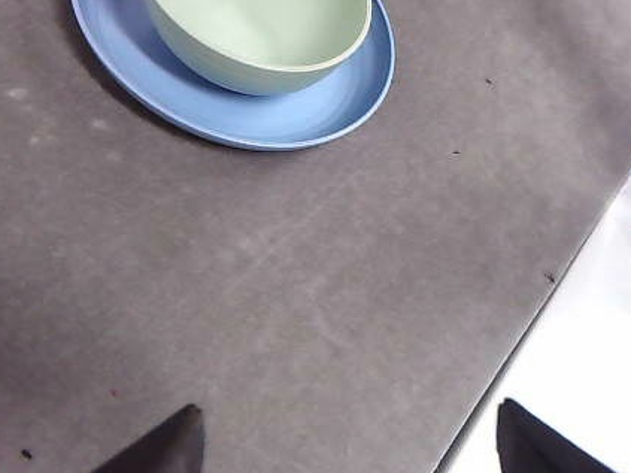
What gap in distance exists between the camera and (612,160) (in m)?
0.522

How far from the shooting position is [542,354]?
41.4 cm

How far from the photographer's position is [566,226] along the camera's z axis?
47.3cm

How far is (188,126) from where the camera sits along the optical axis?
1.249 ft

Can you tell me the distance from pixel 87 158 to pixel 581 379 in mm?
320

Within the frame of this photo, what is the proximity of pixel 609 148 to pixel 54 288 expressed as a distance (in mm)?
418

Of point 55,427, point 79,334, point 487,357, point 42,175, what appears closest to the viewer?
point 55,427

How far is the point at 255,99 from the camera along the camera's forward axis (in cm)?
43.0

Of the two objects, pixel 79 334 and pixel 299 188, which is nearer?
pixel 79 334

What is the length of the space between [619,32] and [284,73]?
37.7cm

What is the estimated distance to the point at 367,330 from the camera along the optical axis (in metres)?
0.382

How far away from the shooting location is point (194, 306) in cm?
35.4

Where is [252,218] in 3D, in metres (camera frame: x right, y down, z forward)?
(-0.036, -0.010, 0.391)

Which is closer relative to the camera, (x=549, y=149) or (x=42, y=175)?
(x=42, y=175)

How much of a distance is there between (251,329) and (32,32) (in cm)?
21.0

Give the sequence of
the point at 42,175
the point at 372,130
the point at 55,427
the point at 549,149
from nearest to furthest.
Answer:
1. the point at 55,427
2. the point at 42,175
3. the point at 372,130
4. the point at 549,149

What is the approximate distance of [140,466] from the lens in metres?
0.097

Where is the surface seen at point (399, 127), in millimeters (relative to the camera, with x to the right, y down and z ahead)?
(57, -74, 463)

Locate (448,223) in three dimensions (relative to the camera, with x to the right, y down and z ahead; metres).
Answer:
(0.087, -0.009, 0.439)

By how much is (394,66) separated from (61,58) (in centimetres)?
22.2

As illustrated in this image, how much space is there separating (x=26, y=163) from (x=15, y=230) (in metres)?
0.039

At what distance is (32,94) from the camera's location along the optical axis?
1.245 feet

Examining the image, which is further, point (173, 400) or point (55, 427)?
point (173, 400)
